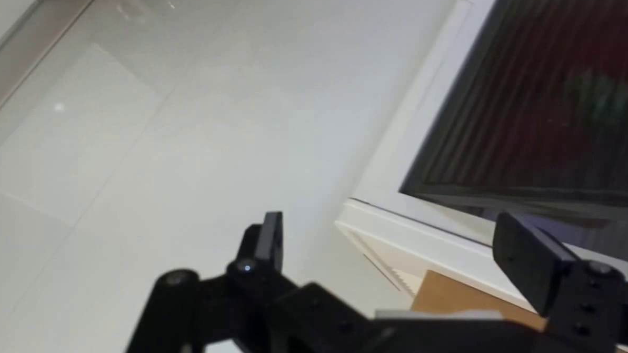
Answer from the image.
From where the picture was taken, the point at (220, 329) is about 0.112 meters away.
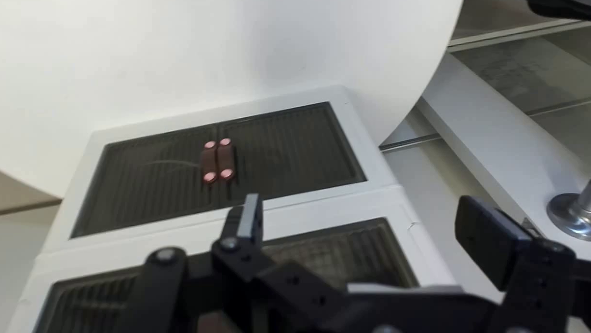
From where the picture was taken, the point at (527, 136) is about 0.741 meters away.
